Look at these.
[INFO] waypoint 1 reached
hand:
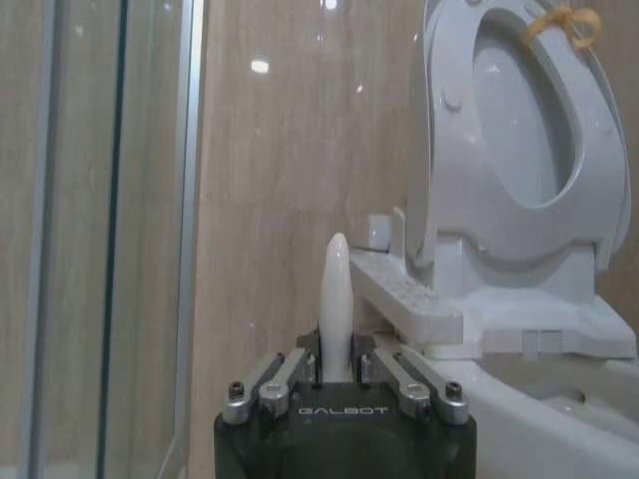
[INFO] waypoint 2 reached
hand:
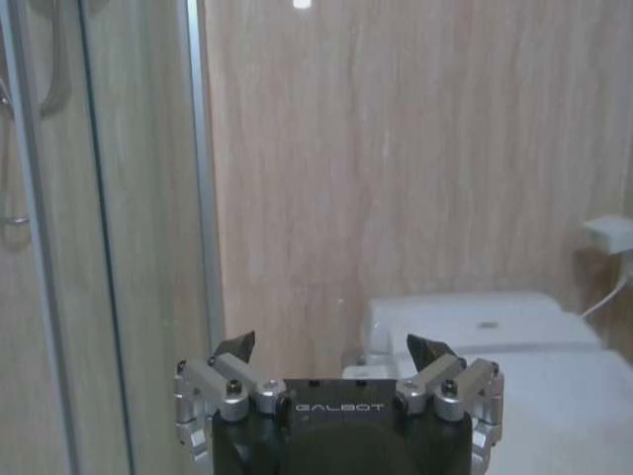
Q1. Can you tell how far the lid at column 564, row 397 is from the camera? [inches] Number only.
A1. 20

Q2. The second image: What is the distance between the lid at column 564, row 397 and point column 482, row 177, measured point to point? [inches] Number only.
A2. 18

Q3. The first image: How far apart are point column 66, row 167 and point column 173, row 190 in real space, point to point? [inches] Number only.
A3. 14

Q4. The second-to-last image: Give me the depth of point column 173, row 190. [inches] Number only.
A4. 28

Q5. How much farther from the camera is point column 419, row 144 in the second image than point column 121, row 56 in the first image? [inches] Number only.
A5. 15

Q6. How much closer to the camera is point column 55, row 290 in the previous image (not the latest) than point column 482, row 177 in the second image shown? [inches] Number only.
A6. 19

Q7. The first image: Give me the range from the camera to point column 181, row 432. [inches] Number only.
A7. 29

